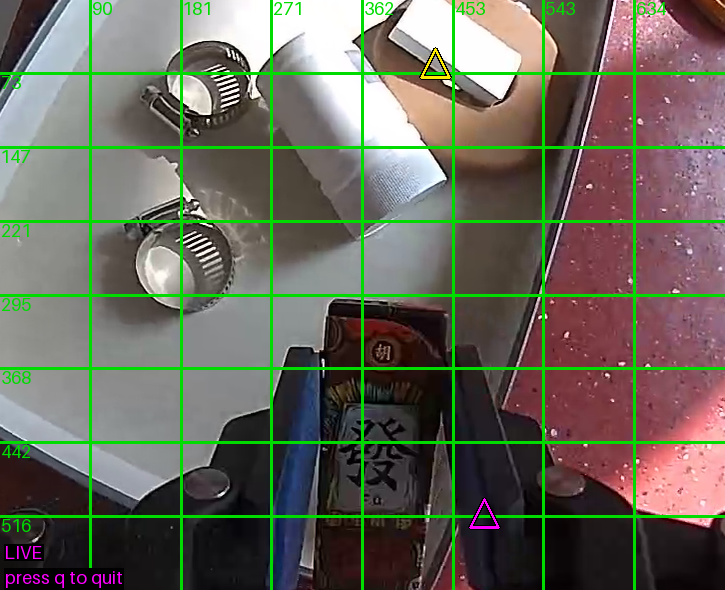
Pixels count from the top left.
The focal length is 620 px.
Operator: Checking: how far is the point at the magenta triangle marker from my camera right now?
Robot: 8.0 cm
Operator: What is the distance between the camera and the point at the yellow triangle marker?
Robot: 22.1 cm
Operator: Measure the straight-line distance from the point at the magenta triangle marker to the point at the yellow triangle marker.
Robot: 18.4 cm
